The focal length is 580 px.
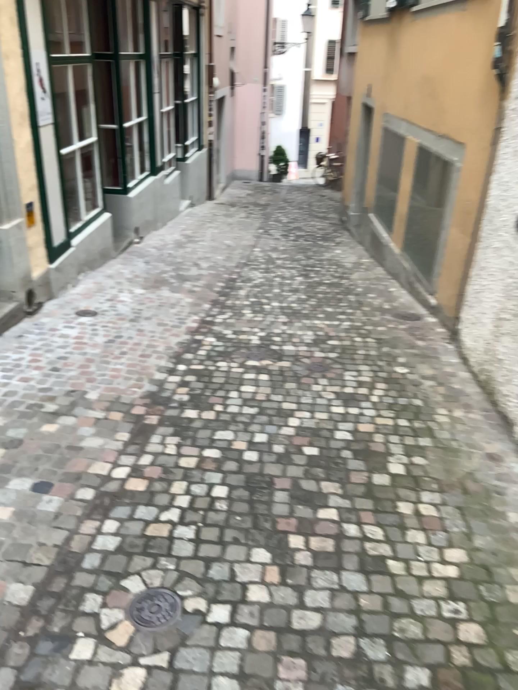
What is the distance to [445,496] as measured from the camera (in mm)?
2660

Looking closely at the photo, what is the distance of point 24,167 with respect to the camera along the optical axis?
433 centimetres

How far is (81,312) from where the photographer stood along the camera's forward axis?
466 cm

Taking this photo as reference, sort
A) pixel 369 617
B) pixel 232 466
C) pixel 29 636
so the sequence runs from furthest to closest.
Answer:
pixel 232 466
pixel 369 617
pixel 29 636

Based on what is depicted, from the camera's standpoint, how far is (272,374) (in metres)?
3.86

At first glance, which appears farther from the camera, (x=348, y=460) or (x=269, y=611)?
(x=348, y=460)

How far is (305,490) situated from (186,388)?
1.21 meters

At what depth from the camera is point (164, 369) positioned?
3.84m

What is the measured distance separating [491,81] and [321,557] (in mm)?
3378

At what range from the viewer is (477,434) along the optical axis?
3238mm

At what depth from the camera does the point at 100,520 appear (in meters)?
2.39

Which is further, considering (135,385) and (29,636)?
(135,385)

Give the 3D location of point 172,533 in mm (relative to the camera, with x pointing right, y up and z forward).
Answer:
(-346, -796, 2344)

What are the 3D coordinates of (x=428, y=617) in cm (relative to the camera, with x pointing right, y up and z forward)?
(59, -96, 199)

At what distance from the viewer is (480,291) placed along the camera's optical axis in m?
4.01

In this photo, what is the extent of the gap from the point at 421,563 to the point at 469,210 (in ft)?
8.89

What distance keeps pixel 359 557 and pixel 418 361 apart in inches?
85.5

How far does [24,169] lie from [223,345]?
199cm

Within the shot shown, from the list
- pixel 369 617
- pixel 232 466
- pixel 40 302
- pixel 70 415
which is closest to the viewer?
pixel 369 617

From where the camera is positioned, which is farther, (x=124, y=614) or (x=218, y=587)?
(x=218, y=587)

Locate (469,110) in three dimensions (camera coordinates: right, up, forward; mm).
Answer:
(1533, 1647, 4191)

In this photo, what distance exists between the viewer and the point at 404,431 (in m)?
3.23

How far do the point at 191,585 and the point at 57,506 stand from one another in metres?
0.73
